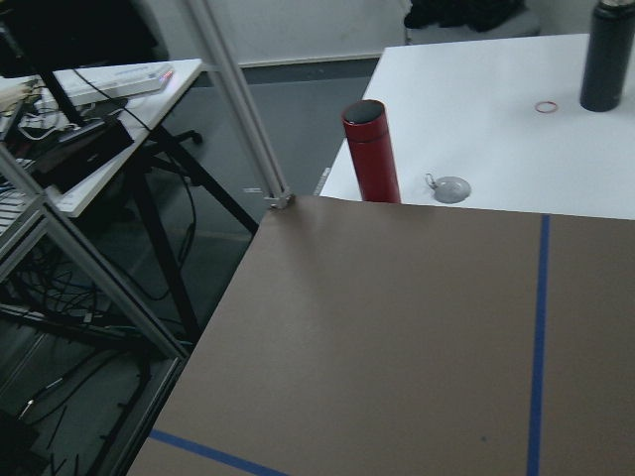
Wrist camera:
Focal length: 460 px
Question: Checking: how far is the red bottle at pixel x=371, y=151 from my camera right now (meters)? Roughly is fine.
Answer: 0.65 m

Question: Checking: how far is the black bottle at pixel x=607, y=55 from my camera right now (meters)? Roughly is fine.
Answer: 0.72 m

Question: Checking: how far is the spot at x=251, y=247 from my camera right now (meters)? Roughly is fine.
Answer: 0.72 m

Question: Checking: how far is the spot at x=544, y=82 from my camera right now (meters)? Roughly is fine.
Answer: 0.88 m

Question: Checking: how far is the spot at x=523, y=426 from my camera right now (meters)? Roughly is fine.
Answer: 0.44 m

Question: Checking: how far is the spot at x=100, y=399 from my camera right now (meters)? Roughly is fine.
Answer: 1.47 m

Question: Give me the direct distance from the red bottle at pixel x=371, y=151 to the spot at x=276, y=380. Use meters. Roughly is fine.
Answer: 0.33 m

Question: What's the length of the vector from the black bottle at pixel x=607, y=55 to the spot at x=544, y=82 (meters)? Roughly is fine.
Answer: 0.16 m

